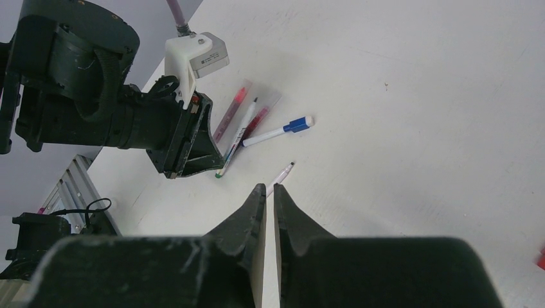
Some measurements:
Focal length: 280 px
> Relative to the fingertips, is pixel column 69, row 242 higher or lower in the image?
In the image, pixel column 69, row 242 appears lower than the fingertips.
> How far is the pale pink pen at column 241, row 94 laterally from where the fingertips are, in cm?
About 5.0 cm left.
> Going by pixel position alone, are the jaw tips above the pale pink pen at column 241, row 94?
No.
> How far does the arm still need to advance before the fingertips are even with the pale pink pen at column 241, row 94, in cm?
Roughly 27.8 cm.
